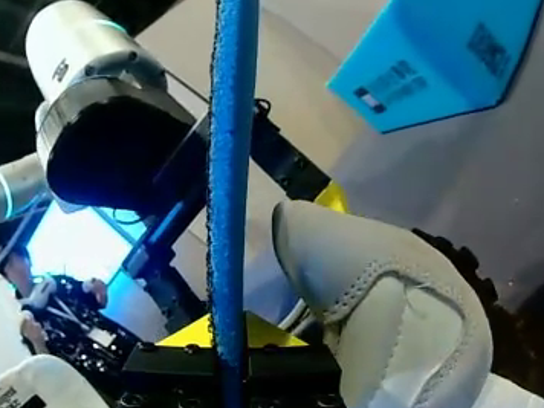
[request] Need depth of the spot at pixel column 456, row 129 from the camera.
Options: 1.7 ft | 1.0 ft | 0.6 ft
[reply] 1.0 ft
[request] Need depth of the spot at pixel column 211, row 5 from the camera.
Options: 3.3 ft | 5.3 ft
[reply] 5.3 ft
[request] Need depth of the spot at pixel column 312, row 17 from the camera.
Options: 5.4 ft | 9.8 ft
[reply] 5.4 ft
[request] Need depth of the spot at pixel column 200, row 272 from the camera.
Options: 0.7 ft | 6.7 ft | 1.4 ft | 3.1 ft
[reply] 6.7 ft
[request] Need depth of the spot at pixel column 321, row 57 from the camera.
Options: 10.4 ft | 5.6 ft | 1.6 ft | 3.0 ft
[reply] 5.6 ft
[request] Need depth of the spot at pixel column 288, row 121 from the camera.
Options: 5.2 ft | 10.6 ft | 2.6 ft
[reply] 5.2 ft
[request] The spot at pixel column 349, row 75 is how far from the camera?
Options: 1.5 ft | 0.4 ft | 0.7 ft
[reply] 1.5 ft
